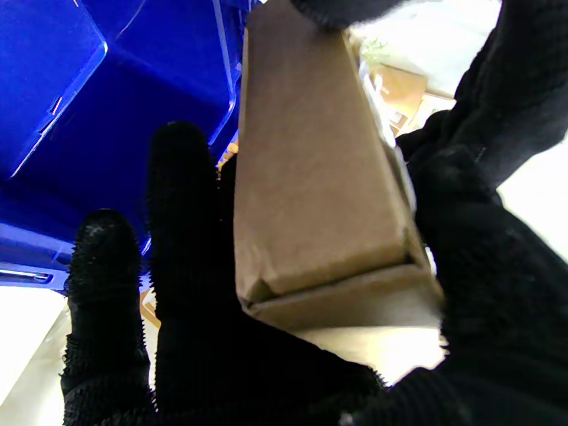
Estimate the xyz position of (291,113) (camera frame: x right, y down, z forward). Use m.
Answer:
(0.002, -0.025, 0.083)

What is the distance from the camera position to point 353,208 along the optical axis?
63mm

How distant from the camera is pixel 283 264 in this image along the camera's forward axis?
63 millimetres

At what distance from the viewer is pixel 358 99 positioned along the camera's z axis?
7.5 centimetres

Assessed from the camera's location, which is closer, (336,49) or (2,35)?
(336,49)

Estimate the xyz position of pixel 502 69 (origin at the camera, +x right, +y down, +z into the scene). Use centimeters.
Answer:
(7.4, -4.9, 11.0)

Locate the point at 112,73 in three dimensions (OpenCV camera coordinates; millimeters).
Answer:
(-156, -128, 293)

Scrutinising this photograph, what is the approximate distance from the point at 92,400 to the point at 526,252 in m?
0.11

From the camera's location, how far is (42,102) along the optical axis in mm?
258

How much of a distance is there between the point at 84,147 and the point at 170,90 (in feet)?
0.29

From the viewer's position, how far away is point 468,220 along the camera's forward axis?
0.225ft

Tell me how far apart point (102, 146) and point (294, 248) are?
0.900ft

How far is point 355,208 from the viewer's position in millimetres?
62

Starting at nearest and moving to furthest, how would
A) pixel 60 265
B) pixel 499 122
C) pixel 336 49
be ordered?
pixel 336 49 < pixel 499 122 < pixel 60 265

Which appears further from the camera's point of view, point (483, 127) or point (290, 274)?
point (483, 127)

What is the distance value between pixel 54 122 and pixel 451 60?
974 millimetres

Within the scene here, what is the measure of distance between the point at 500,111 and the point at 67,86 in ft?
1.03

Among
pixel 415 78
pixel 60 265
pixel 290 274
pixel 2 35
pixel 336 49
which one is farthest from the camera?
pixel 415 78

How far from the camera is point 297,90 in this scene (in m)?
0.09

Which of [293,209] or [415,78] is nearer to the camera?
[293,209]

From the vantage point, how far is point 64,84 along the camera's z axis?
0.27 meters

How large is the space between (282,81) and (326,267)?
57mm

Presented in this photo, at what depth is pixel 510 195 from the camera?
0.73 meters
